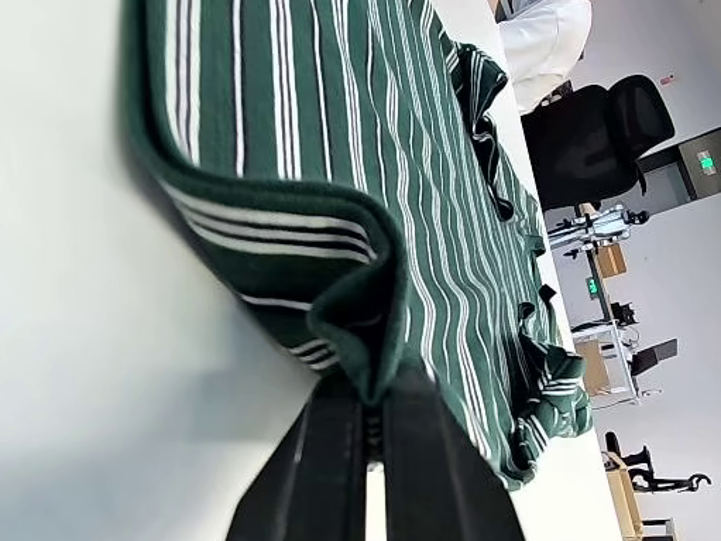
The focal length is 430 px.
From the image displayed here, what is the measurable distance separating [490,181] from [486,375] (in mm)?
216

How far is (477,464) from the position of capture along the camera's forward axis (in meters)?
0.063

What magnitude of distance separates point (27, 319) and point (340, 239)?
6.0 centimetres

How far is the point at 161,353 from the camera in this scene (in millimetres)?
97

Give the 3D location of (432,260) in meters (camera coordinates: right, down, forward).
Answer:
(0.034, -0.004, 0.204)

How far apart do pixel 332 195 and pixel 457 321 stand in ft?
0.457

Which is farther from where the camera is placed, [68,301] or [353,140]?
[353,140]

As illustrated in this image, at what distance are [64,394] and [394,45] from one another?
23.8 cm

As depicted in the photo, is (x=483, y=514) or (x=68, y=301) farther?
(x=68, y=301)

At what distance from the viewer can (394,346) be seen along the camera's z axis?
3.08 inches

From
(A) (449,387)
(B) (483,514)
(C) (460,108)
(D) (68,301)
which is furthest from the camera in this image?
(C) (460,108)

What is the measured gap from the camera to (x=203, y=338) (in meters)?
0.103

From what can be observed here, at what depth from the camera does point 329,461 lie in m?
0.063

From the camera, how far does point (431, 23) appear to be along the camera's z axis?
1.154ft

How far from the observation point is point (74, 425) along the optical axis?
0.083 meters

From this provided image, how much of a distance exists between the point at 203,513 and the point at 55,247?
0.209 feet

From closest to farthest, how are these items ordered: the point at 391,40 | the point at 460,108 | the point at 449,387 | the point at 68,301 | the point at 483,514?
the point at 483,514, the point at 68,301, the point at 449,387, the point at 391,40, the point at 460,108

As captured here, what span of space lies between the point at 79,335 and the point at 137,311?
0.037ft

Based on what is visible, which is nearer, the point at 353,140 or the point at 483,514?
the point at 483,514

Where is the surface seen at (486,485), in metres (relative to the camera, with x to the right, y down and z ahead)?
(0.019, 0.032, 0.060)

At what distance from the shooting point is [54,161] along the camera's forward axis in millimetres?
94

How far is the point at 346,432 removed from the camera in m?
0.067

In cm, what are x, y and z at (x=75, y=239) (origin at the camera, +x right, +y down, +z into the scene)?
(-5.7, -0.6, 9.2)
